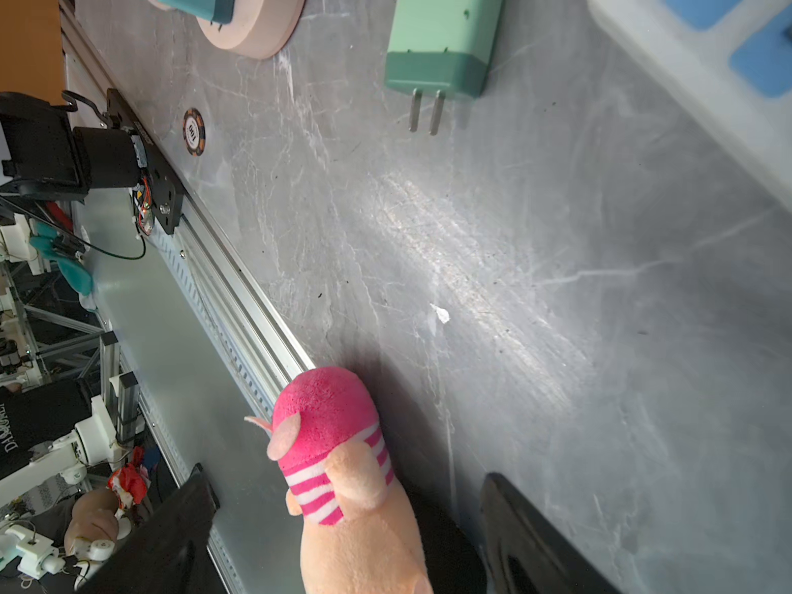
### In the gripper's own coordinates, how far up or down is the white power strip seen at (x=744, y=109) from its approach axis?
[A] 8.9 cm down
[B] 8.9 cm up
[B] 8.9 cm up

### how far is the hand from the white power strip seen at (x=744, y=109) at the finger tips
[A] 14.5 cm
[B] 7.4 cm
[A] 14.5 cm

